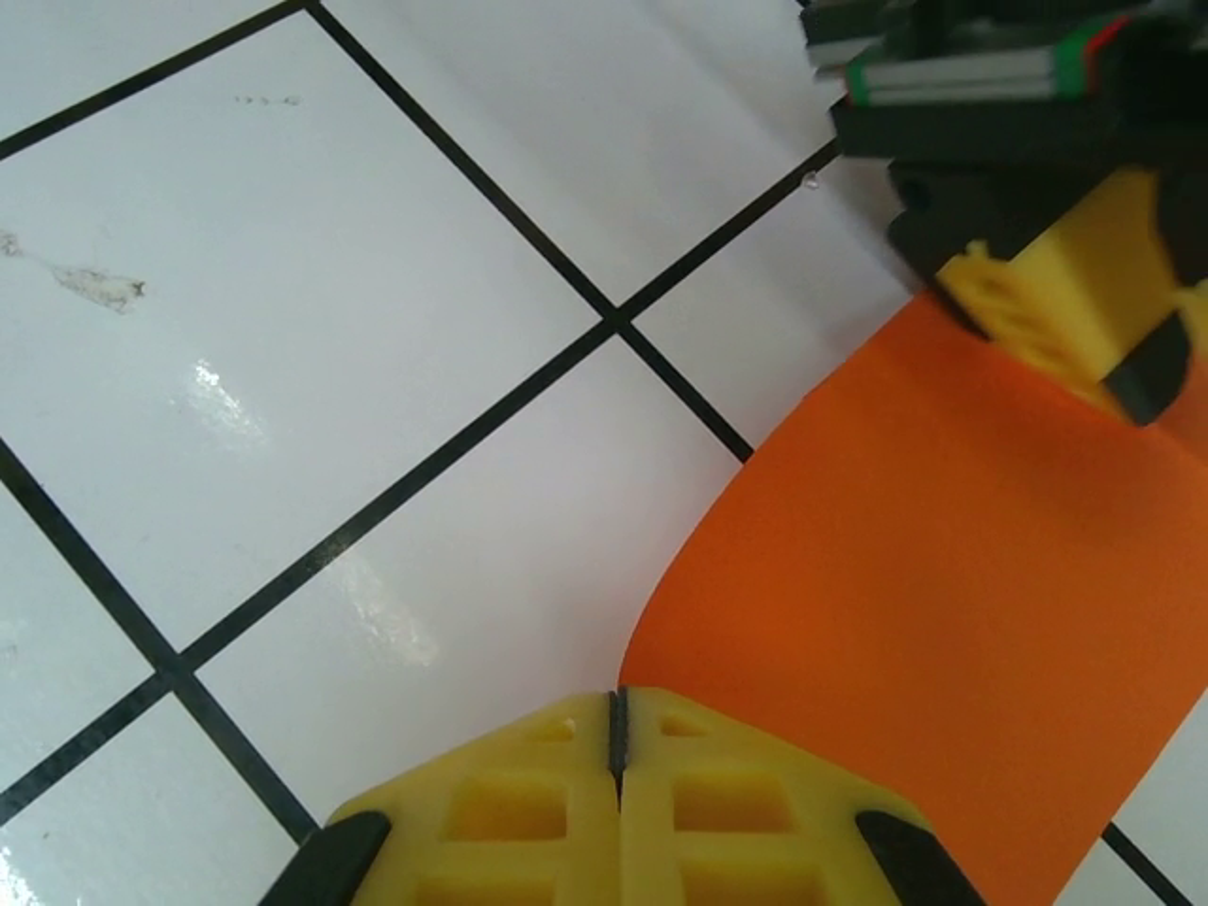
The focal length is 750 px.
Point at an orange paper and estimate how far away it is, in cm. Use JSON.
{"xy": [946, 584], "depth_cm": 13.8}
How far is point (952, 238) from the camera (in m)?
0.129
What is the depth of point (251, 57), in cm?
15.5
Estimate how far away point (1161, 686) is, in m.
0.139
